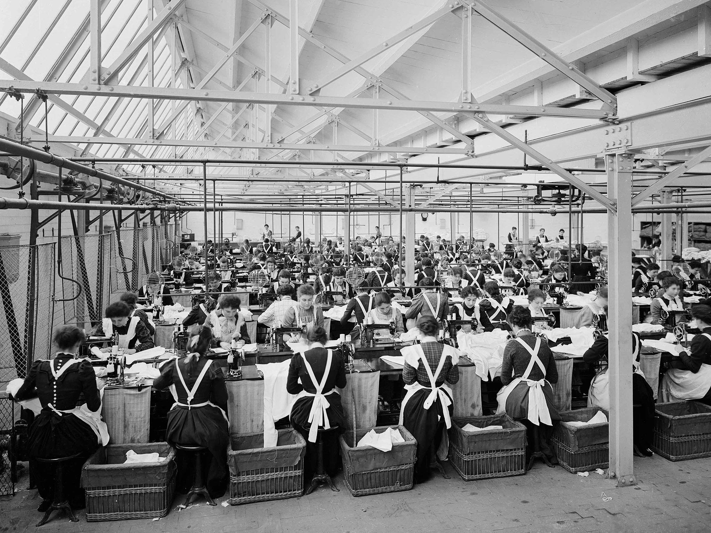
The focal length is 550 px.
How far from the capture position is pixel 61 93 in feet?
13.3

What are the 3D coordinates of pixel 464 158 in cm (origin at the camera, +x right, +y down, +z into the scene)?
(201, -199, 1009)

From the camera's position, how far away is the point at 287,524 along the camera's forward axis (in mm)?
4004

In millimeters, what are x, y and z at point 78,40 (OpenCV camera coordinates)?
(-3535, -2896, 6996)

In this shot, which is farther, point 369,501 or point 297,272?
point 297,272

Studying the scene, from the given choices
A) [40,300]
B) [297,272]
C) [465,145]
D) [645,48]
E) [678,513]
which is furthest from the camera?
[297,272]

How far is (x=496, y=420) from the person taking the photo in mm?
5004

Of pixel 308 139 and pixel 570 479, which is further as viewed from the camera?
pixel 308 139

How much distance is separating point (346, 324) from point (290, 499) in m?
3.12

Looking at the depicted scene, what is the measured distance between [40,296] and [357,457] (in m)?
5.13

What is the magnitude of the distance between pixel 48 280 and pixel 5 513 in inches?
148

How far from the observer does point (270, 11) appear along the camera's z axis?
736cm

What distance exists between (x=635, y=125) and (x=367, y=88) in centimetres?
408

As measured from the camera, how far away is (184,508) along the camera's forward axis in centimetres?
421

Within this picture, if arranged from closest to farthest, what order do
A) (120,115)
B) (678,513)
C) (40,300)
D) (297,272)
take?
(678,513) → (40,300) → (120,115) → (297,272)

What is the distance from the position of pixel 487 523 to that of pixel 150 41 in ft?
24.9

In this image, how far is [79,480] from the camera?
4.18m

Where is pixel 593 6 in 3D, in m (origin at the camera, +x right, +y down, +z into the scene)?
(2.11, -2.30, 4.84)

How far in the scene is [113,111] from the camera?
952 cm

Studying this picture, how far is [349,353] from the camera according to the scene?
5.30 metres

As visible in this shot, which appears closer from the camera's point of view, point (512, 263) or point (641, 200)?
point (641, 200)

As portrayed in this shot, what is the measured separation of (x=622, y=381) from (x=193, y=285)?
860 cm

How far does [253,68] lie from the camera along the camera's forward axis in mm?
11203
